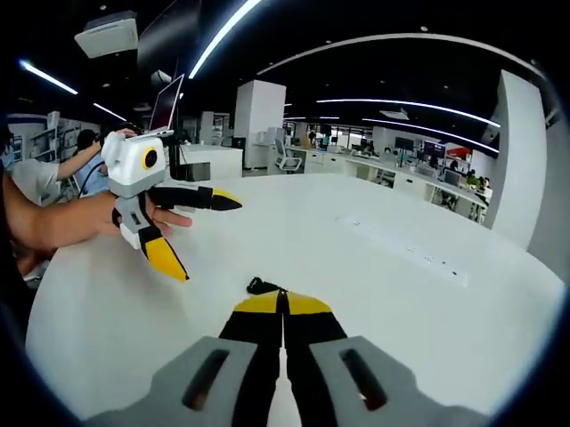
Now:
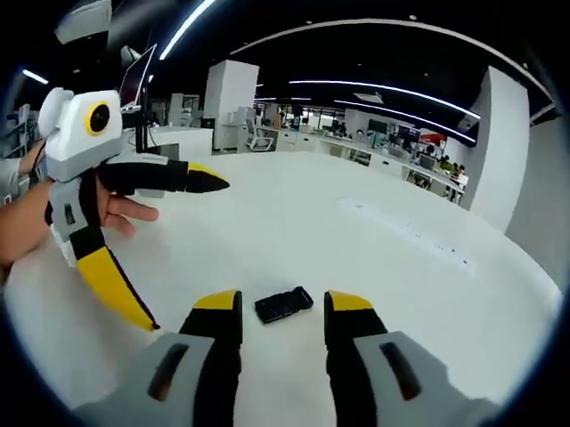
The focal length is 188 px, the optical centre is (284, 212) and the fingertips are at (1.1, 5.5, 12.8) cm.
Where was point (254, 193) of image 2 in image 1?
[267, 211]
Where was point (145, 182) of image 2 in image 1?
[182, 201]
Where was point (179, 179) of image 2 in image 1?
[206, 200]
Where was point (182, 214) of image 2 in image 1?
[209, 224]
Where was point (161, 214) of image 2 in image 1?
[194, 222]
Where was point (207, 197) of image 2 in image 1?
[227, 213]
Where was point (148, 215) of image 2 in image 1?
[184, 222]
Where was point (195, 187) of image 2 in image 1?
[218, 206]
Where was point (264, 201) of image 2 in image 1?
[274, 218]
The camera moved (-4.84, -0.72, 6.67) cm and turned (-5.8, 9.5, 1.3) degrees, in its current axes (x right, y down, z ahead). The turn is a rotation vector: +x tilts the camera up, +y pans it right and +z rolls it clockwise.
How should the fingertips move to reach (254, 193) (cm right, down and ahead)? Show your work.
Same point in image 1: (267, 211)
Lens distortion: too large to triangulate
Estimated depth ≈ 31.4 cm
Right of the camera = (x - centre x) · depth / focal length = (254 - 284) · 31.4 / 188 = -5.0 cm
Down from the camera = (y - centre y) · depth / focal length = (193 - 212) · 31.4 / 188 = -3.2 cm
Offset = (right, down, depth) - fingertips = (-5.0, -3.2, 31.4) - (1.1, 5.5, 12.8) = (-6.1, -8.7, 18.6) cm
Between the fingers? no
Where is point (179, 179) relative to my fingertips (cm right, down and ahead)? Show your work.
Same point in image 1: (206, 200)
Lens distortion: too large to triangulate
Estimated depth ≈ 15.6 cm
Right of the camera ≈ -9.9 cm
Down from the camera ≈ -3.1 cm
Offset = (right, down, depth) - fingertips = (-9.9, -3.1, 15.6) - (1.1, 5.5, 12.8) = (-11.0, -8.6, 2.8) cm
Between the fingers? no
